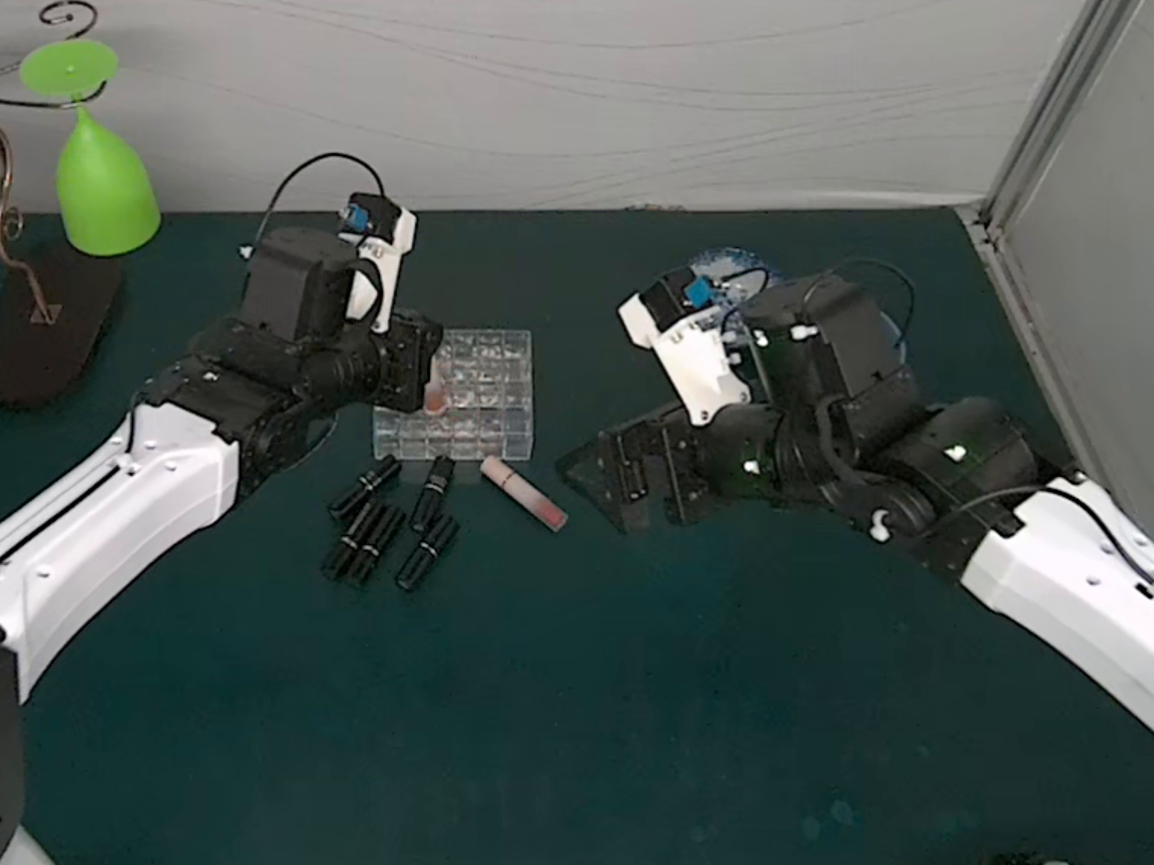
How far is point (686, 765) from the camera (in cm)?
85.6
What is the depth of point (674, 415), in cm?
66.2
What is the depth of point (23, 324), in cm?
111.5
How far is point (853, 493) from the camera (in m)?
0.551
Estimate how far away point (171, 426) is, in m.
0.599
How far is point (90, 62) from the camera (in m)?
0.883
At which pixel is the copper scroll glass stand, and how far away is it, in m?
(41, 338), 1.114 m
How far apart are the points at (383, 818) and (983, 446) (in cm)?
52.8
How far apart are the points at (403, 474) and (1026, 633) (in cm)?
58.2
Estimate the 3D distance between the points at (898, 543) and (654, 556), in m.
0.447
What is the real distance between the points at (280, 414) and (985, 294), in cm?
87.9
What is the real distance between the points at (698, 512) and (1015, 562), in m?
0.197
